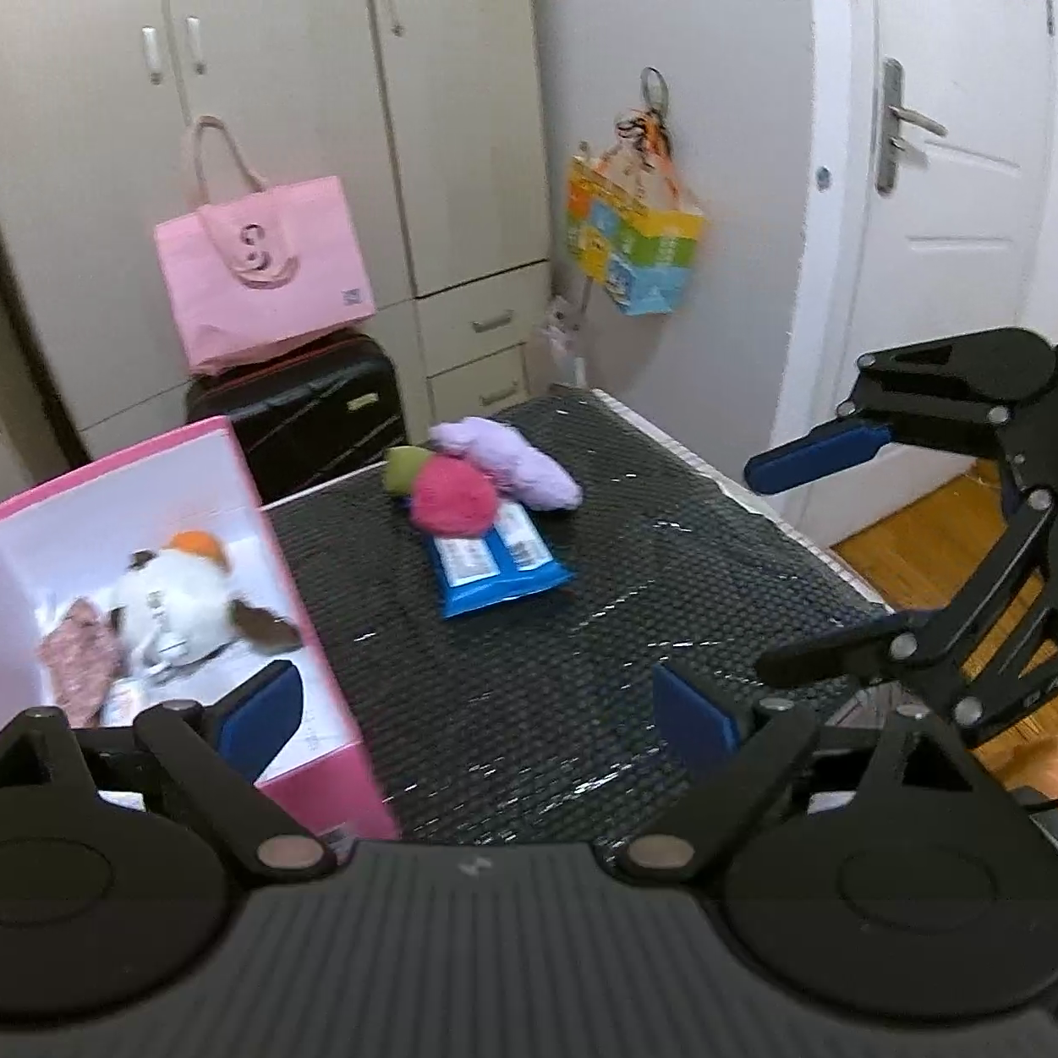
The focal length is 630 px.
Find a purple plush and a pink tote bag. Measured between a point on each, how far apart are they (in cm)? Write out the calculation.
Purple plush: pixel (515, 462), depth ~ 43.5 cm
Pink tote bag: pixel (265, 271), depth ~ 90.4 cm
Offset across the image ~ 49.9 cm
Depth offset = 90.4 - 43.5 = 46.9 cm
Total distance = sqrt(offset across the image**2 + depth offset**2) = sqrt(49.9**2 + 46.9**2) = 68.5 cm
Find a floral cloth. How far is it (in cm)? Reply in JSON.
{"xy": [79, 656], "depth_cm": 31.5}
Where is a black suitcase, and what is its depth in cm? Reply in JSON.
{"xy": [304, 415], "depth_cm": 96.2}
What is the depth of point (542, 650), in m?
0.379
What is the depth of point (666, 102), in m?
0.837
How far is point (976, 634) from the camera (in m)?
0.123
